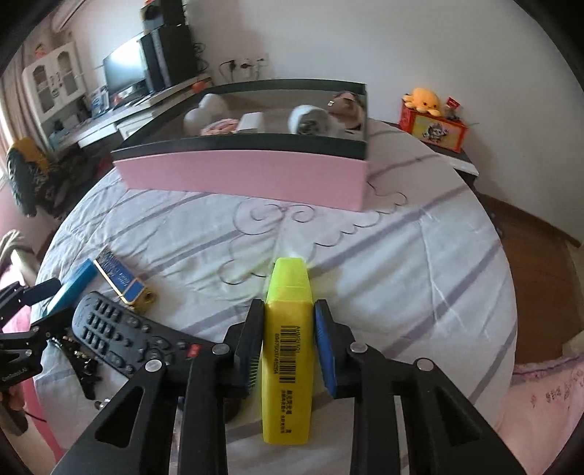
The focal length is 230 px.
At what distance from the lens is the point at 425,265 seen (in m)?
0.13

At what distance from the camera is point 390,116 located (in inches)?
38.43

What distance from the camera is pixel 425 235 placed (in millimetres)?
145

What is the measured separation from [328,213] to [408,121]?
1.01 meters

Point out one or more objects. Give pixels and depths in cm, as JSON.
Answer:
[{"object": "red toy box", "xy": [432, 126], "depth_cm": 77.2}, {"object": "yellow highlighter", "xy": [288, 351], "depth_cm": 9.4}, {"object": "pink box", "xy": [245, 175], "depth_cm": 17.1}]

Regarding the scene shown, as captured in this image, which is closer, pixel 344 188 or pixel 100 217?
pixel 344 188

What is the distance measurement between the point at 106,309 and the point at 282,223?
0.478 ft

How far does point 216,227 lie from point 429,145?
3.622 feet

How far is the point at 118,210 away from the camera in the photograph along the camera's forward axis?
202mm

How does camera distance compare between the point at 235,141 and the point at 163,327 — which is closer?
the point at 163,327

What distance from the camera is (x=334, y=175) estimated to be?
0.15 m

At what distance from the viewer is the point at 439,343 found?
0.10m

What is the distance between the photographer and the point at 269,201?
182 mm

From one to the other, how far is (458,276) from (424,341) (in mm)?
56

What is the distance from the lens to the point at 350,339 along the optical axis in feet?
0.27

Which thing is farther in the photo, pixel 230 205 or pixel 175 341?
pixel 230 205

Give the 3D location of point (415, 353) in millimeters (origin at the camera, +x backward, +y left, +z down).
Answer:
(-97, -69, 55)

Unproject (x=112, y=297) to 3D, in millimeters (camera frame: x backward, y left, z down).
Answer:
(-135, 137, 37)
